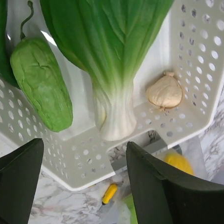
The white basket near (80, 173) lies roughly 0.13 meters from the fingertips.
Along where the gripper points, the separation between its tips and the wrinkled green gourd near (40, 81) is 0.06 meters.
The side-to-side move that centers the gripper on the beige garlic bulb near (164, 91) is 0.10 meters right.
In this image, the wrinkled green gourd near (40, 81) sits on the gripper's left.
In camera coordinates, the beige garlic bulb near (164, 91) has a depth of 0.26 meters.
